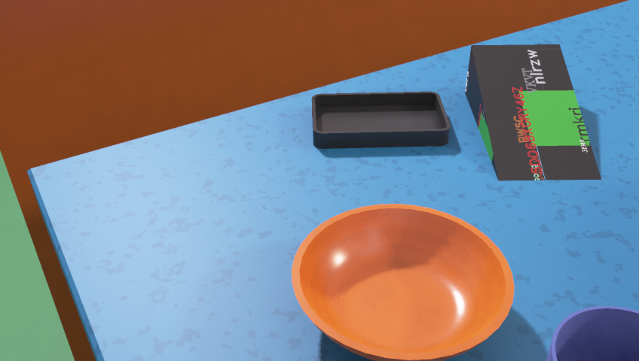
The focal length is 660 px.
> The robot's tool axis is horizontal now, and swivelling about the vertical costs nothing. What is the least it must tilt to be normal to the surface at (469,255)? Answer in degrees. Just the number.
34
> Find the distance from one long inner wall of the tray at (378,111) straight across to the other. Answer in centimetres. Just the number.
4.0
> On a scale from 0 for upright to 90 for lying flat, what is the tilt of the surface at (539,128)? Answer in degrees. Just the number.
71
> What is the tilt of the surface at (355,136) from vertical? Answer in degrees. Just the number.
3
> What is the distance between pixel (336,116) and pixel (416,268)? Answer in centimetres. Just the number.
13.2
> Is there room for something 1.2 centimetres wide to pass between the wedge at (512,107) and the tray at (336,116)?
yep
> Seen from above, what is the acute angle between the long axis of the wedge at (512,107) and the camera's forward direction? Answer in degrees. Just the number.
0
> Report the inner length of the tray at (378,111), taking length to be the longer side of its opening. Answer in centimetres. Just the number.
7.1
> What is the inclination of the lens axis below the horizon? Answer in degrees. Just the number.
36
